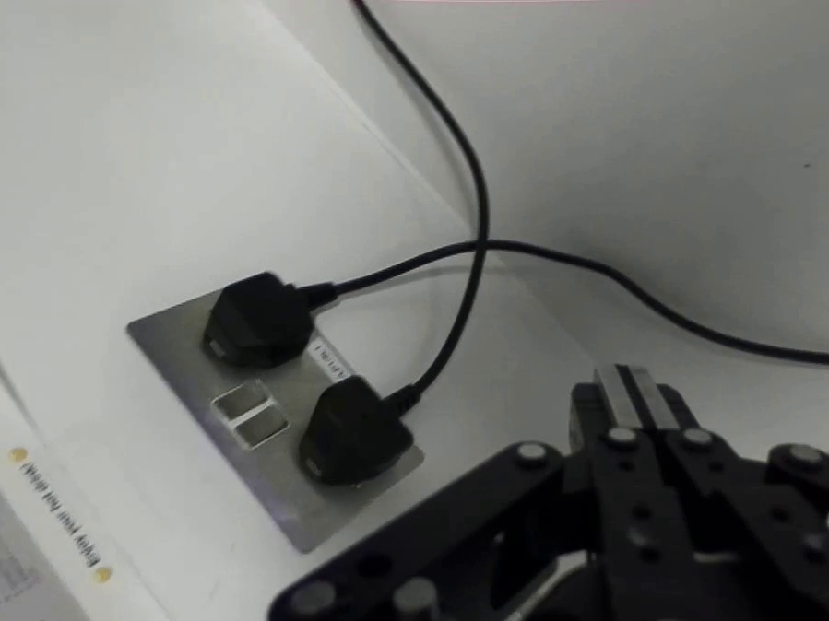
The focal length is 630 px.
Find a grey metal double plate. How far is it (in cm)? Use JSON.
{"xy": [252, 406], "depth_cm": 32.3}
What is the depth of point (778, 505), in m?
0.099
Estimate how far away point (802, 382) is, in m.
0.379
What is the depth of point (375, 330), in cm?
38.8
